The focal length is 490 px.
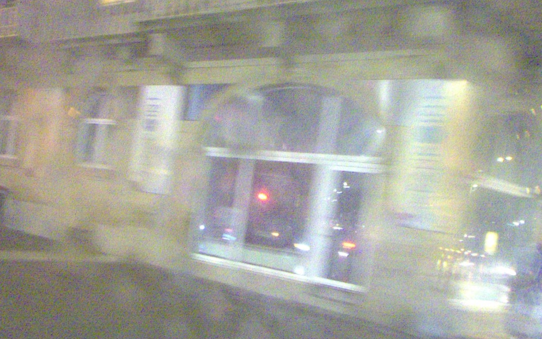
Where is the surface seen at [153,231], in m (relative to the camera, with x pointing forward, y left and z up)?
(10.11, 2.49, -1.26)

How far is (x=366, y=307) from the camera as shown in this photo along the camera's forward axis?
7.67 meters

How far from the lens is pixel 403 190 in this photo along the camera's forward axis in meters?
7.64

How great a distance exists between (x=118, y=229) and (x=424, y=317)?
6.63 meters

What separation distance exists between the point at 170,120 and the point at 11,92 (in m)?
6.34

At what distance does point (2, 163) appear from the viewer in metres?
13.1

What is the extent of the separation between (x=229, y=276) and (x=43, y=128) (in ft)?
22.0

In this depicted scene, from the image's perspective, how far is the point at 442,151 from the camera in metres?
7.50

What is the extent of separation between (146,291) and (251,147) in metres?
3.49

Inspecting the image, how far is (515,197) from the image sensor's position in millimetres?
9551

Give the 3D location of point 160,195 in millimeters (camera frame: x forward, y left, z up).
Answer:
(10121, 2312, -531)

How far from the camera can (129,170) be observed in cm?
1067

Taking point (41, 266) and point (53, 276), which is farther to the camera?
point (41, 266)

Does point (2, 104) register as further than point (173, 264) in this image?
Yes

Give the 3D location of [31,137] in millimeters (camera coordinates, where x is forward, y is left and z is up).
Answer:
(12583, 6222, 793)

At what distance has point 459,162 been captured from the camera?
301 inches

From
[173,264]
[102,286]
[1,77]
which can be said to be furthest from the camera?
[1,77]

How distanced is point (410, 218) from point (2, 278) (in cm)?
605

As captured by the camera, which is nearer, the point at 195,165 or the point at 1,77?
the point at 195,165

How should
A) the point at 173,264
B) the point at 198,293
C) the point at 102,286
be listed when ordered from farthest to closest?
1. the point at 173,264
2. the point at 198,293
3. the point at 102,286

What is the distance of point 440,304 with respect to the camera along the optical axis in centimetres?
750

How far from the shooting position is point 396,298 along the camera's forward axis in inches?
294

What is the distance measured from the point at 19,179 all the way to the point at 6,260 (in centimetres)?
528
